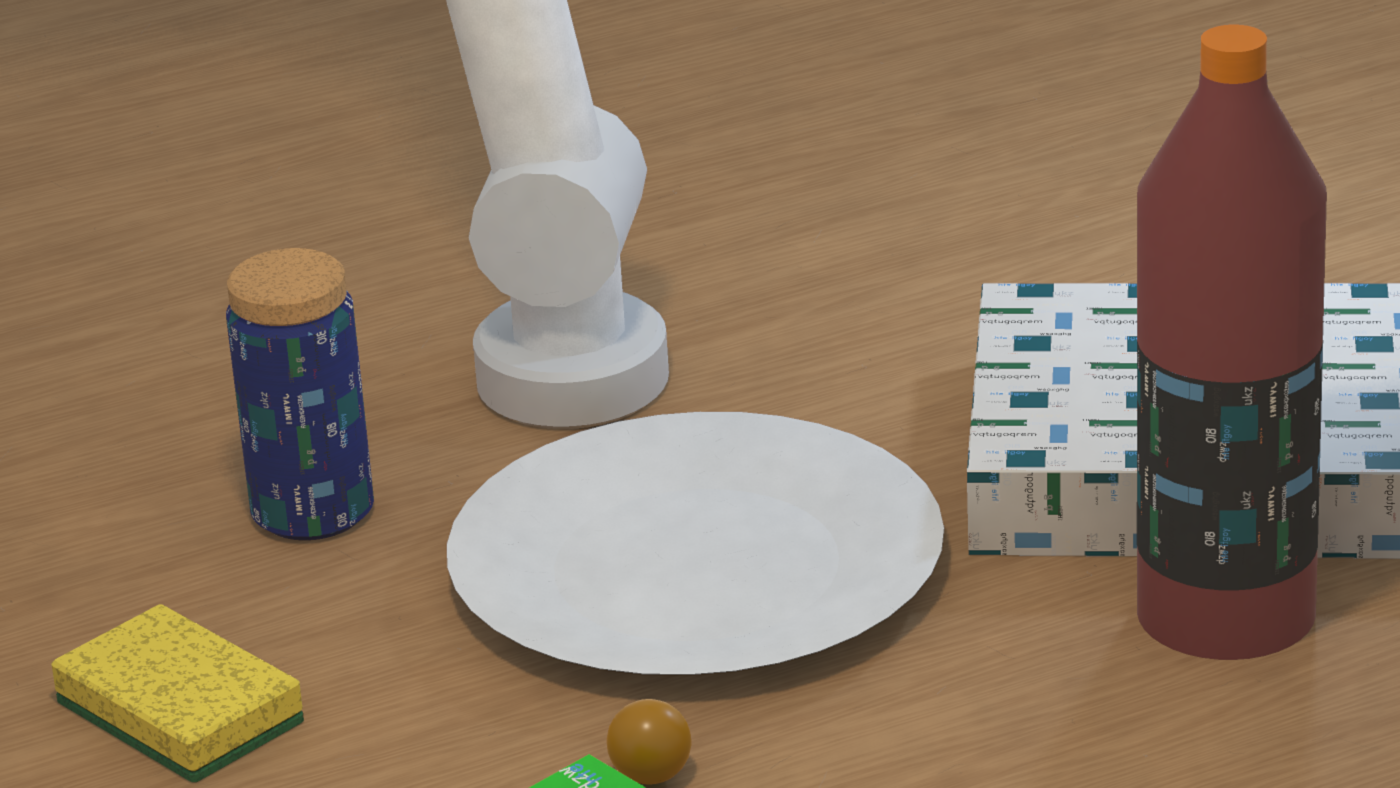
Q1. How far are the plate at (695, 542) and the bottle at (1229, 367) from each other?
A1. 0.33 m

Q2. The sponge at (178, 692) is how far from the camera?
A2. 1.97 m

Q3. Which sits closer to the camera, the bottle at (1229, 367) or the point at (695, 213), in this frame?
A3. The bottle at (1229, 367)

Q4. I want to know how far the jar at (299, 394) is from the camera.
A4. 2.09 m

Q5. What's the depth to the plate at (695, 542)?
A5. 2.11 m

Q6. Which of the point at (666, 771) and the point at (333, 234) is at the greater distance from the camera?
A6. The point at (333, 234)

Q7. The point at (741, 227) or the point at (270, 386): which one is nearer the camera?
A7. The point at (270, 386)

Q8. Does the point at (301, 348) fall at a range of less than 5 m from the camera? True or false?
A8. True

